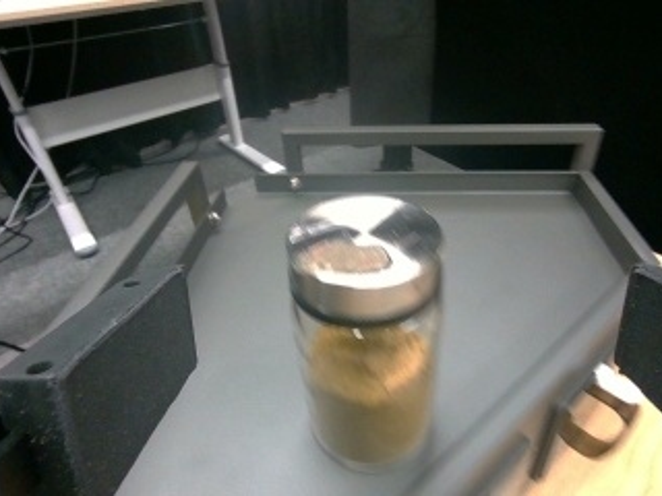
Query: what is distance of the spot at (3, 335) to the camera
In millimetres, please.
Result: 1546
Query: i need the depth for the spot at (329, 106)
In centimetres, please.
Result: 316.9
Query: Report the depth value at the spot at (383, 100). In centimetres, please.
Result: 124.2
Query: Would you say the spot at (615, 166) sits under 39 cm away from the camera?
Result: no
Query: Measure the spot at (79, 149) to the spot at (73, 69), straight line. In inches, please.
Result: 17.3
